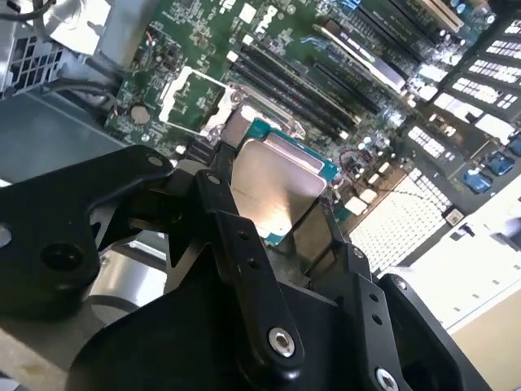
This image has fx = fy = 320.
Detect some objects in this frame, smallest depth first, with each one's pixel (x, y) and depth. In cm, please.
green computer motherboard: [186, 59], 32.7 cm
silver metal cylinder: [124, 284], 42.6 cm

